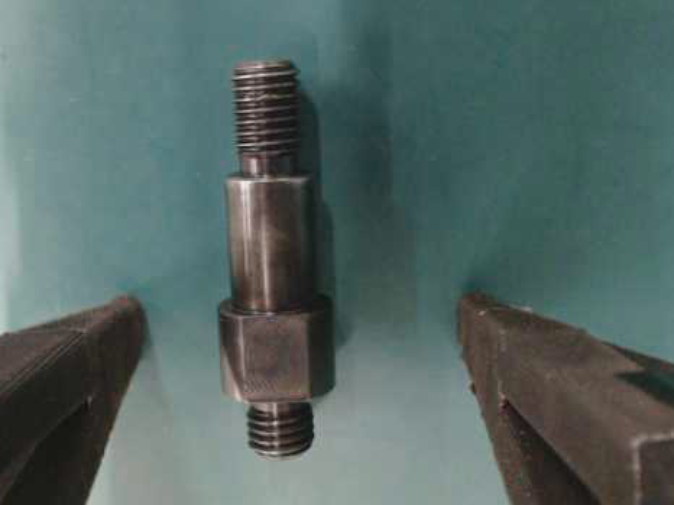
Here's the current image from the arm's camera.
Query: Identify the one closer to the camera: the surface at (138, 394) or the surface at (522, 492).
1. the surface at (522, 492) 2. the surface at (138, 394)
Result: 1
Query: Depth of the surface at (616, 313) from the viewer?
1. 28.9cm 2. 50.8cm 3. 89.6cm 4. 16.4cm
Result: 4
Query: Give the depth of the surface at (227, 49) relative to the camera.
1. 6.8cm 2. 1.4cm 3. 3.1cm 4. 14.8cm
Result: 4
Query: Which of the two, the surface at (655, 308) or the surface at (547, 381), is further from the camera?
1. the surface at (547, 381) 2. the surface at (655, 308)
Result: 2
